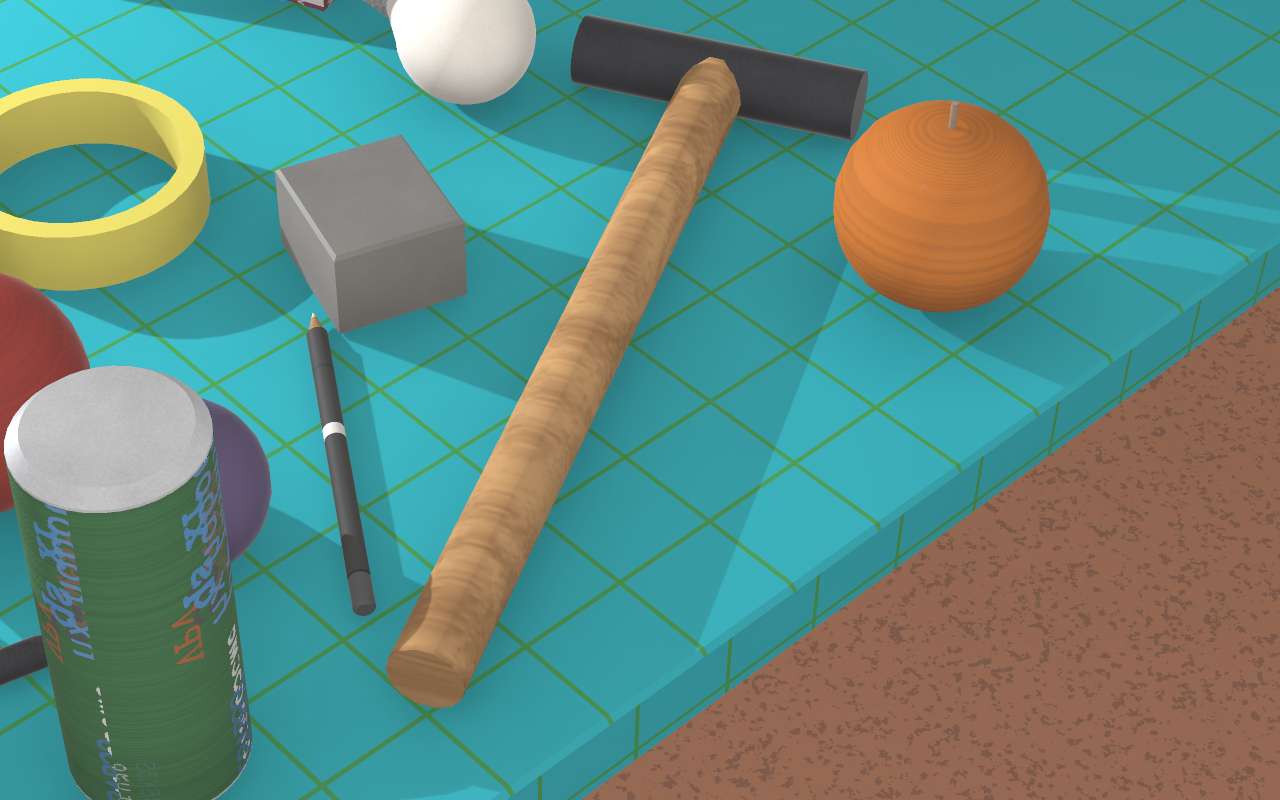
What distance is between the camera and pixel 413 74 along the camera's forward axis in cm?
95.6

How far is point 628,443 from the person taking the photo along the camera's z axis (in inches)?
33.23

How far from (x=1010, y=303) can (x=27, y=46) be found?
1.301 feet

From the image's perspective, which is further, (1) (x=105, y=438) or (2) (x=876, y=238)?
(2) (x=876, y=238)

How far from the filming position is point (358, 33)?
1.01m

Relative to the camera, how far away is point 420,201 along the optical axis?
0.88m

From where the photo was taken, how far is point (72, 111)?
0.94 meters

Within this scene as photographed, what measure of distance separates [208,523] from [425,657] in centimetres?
10.4

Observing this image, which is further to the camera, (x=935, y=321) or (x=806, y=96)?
(x=806, y=96)

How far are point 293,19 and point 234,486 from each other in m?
0.31

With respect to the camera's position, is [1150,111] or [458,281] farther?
[1150,111]

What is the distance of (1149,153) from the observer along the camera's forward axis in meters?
0.96

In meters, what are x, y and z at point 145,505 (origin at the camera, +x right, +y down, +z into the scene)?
(-0.124, 0.026, 0.640)

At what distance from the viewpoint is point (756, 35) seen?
1013 mm

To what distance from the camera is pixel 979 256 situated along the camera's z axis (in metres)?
0.85

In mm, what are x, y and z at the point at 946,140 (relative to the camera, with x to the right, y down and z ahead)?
(103, -87, 855)

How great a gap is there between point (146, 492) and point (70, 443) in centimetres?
2.6

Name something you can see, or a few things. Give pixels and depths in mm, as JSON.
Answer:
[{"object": "block", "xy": [371, 233], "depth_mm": 864}]
